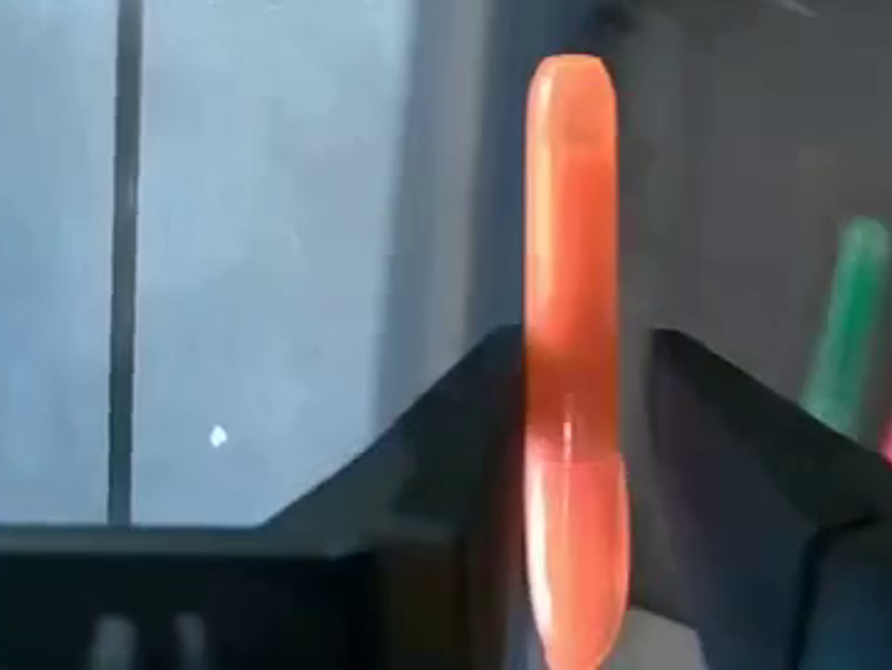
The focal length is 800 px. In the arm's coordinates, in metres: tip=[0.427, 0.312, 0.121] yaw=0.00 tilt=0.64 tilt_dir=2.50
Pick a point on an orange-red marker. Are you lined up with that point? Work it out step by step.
Orange-red marker: pixel (572, 362)
Going straight down, the gripper lands at: (601, 372)
Gap right in the image ≈ 0.002 m
Gap up in the image ≈ 0.003 m
Image right, in the arm's axes = (cos(yaw), sin(yaw)) = (cos(0.00), sin(0.00)) = (1.000, 0.000)
Image up, in the arm's axes = (-sin(yaw), cos(yaw)) = (0.000, 1.000)
Move = gap right × image right + gap up × image up = 0.002 × (1.000, 0.000) + 0.003 × (0.000, 1.000) = (0.002, 0.003) m
New position = tip + move = (0.427, 0.312) + (0.002, 0.003) = (0.429, 0.315) m
Distance to move = √(0.002² + 0.003²) = 0.004 m
Lined up (within 0.02 m)? 0.004 < 0.02, so yes
